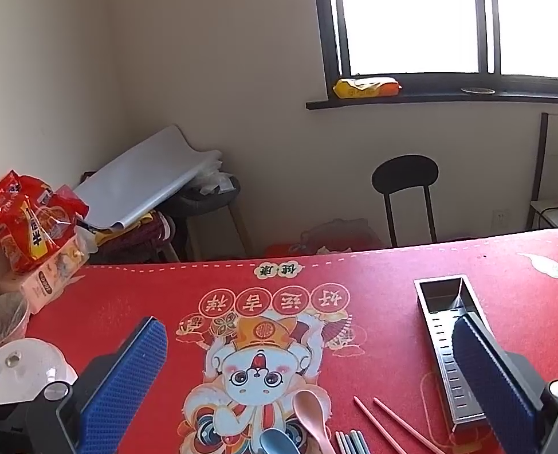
**Need to know how much deeper the spot at pixel (x=230, y=137) is than the spot at pixel (x=321, y=43). (Unit: mm) Roughly is fine.**
~197 millimetres

**How much further away from here is the spot at pixel (x=61, y=101) than the spot at pixel (x=192, y=391), in mm? Roughly is fine.**
~474 millimetres

**Along the viewing direction, how far away is the spot at pixel (x=220, y=106), in mm? Roughly is fine.**
~1320 millimetres

**Report the depth value at the spot at pixel (x=203, y=233). (Unit: mm) Roughly is fine.**
~1513 millimetres

**Quick one: depth of the spot at pixel (x=139, y=314), in mm? Roughly is fine.**
~665 millimetres

**Tell me the distance between the spot at pixel (x=321, y=43) and the spot at pixel (x=61, y=101). (Unit: mm) Roughly is fine.**
~948 millimetres

